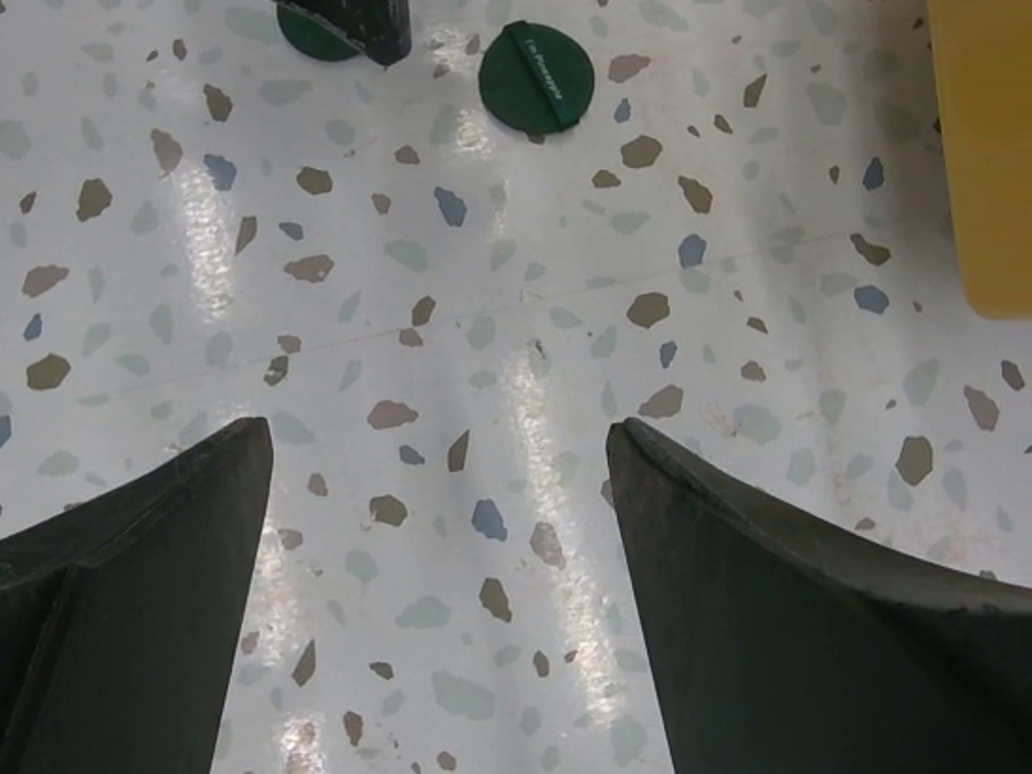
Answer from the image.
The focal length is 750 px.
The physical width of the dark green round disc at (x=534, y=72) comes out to 5.0 centimeters.
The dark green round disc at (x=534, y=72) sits 32.2 centimeters from the camera.
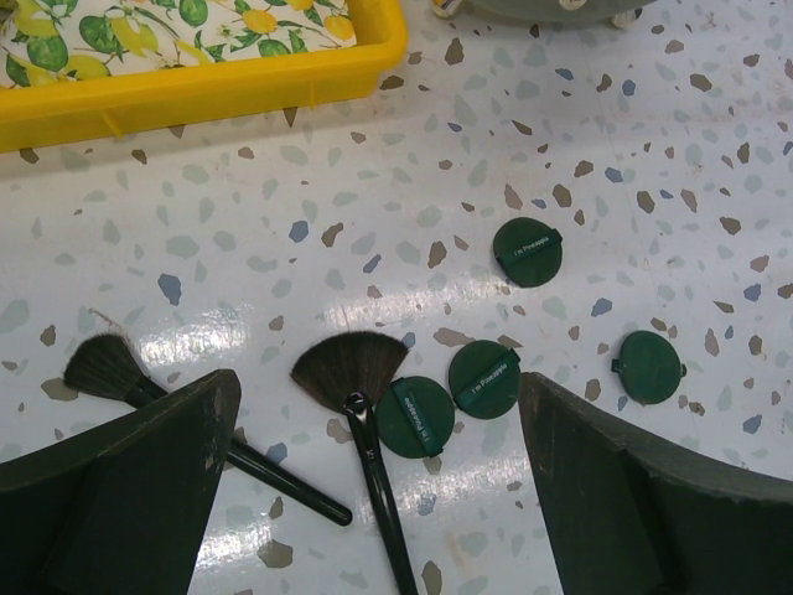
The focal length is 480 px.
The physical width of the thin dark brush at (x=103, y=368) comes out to 3.8 centimeters.
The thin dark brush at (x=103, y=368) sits 27.7 centimeters from the camera.
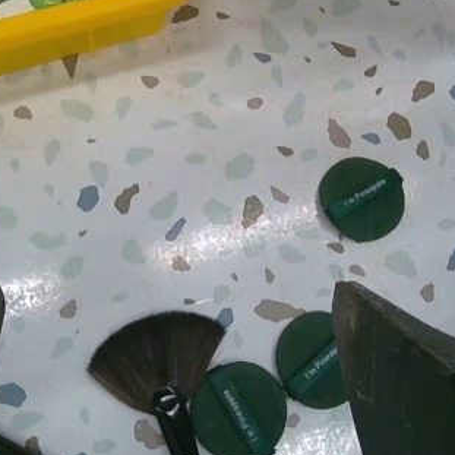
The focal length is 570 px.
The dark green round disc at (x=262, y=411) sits 30.5 centimeters from the camera.
